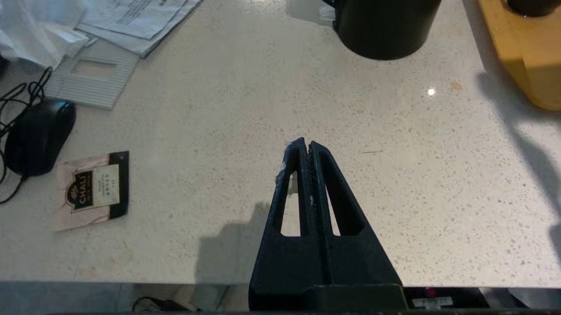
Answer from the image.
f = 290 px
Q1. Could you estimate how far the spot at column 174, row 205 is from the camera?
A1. Roughly 33.5 cm.

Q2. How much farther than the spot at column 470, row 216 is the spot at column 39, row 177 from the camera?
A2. Around 7.4 cm, I think.

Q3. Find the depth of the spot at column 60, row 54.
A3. 44.0 cm.

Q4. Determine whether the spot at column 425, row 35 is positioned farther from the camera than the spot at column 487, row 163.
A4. yes

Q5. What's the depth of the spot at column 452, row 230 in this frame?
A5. 29.3 cm from the camera.

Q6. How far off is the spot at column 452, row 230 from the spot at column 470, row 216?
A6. Somewhere around 2.6 cm.

